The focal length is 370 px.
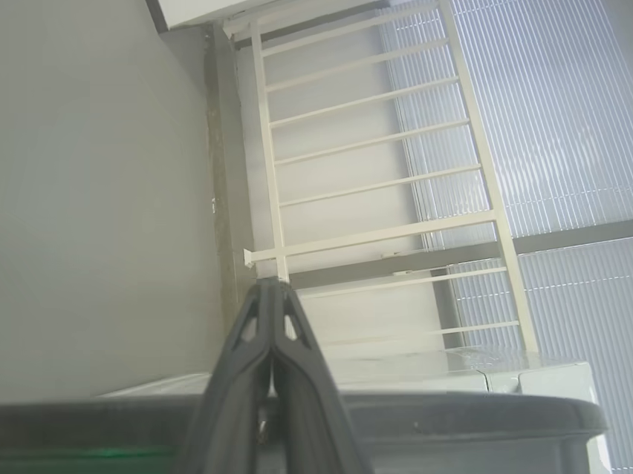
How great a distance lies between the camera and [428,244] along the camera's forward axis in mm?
1192

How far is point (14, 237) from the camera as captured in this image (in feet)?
1.69

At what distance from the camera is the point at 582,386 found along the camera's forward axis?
46.7 cm

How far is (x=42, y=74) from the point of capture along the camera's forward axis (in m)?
0.60

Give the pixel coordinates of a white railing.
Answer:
(370,155)

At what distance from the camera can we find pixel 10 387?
467 mm

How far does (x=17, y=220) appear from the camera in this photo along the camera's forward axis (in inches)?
20.62

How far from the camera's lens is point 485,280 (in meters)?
1.18

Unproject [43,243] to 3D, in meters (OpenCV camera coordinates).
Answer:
(-0.462, 0.012, 0.564)

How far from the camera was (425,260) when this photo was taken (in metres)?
1.19

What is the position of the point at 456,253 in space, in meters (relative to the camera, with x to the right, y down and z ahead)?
(0.439, 0.052, 1.183)
